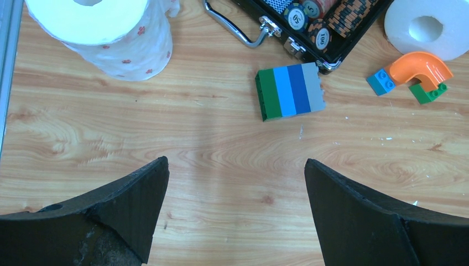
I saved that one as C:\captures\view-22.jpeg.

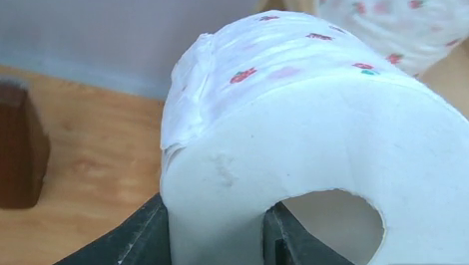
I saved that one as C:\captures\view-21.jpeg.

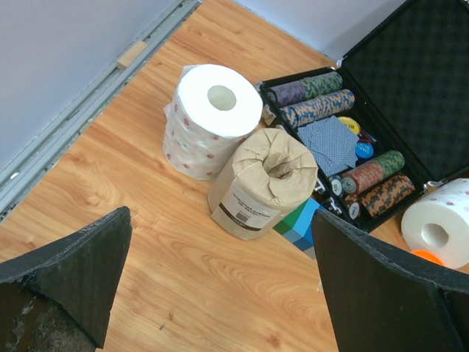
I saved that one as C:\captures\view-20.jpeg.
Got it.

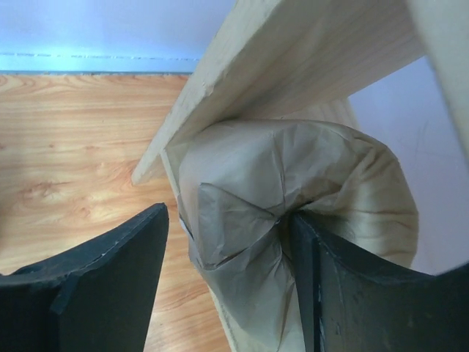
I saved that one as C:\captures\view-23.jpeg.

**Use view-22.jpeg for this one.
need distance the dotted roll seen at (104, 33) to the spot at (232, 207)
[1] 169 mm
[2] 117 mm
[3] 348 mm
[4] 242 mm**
[4]

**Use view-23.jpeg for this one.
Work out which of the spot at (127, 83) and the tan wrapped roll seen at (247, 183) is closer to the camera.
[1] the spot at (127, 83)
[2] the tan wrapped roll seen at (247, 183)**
[2]

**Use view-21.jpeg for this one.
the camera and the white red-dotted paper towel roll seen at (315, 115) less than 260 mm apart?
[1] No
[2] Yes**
[2]

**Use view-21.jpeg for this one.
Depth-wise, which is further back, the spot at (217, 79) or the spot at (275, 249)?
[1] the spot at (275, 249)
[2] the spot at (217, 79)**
[2]

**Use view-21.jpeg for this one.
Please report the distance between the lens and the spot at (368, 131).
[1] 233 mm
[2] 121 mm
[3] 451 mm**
[2]

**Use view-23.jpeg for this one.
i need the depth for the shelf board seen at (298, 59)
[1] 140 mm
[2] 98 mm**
[1]

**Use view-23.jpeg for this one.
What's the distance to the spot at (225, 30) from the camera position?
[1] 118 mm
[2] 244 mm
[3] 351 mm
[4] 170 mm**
[1]

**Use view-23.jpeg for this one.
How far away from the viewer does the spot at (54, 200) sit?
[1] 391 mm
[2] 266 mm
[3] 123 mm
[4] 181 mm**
[1]

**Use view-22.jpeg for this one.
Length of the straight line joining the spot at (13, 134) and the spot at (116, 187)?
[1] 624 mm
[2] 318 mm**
[2]

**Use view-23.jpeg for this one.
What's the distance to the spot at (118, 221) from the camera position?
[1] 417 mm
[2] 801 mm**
[1]

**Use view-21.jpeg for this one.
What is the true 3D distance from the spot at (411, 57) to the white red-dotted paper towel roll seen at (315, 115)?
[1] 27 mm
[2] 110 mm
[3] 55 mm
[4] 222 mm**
[4]

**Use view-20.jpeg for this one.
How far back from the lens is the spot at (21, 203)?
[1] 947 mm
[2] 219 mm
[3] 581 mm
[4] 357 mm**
[4]

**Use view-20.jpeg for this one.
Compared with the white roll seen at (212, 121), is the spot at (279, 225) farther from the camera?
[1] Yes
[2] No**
[1]

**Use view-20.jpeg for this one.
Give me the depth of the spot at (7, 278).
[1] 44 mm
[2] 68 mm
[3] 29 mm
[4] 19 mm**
[2]

